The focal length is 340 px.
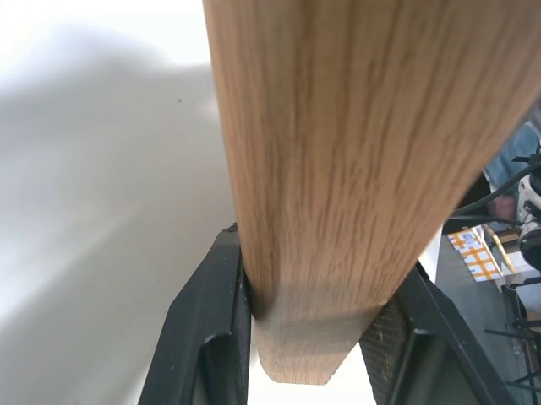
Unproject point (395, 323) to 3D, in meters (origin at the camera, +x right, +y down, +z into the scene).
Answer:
(0.024, 0.023, 0.064)

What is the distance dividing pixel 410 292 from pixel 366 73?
0.137 feet

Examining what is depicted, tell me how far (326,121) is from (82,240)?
0.102 m

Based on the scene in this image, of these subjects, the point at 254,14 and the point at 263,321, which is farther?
the point at 263,321

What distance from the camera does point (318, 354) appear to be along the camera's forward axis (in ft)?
0.303

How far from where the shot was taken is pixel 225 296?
63 mm

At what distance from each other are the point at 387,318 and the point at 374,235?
22 mm

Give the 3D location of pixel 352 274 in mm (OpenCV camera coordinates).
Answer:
(15, 13, 60)

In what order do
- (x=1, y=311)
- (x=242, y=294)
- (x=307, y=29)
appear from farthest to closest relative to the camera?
(x=1, y=311) → (x=242, y=294) → (x=307, y=29)

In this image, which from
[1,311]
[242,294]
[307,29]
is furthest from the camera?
[1,311]

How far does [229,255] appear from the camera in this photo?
72 millimetres

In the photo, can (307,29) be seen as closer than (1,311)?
Yes

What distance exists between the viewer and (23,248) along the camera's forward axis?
10.6cm

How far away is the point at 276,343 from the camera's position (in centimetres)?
8.7

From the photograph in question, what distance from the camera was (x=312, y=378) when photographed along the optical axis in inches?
4.40

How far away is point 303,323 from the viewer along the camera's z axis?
74 millimetres

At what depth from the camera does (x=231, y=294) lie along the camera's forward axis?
63 mm

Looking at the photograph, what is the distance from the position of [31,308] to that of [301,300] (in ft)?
0.288

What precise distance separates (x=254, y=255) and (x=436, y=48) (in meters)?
0.044

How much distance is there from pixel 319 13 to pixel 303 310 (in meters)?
0.054

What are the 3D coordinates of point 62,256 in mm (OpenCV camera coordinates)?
(-71, 18, 112)

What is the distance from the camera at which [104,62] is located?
0.163m
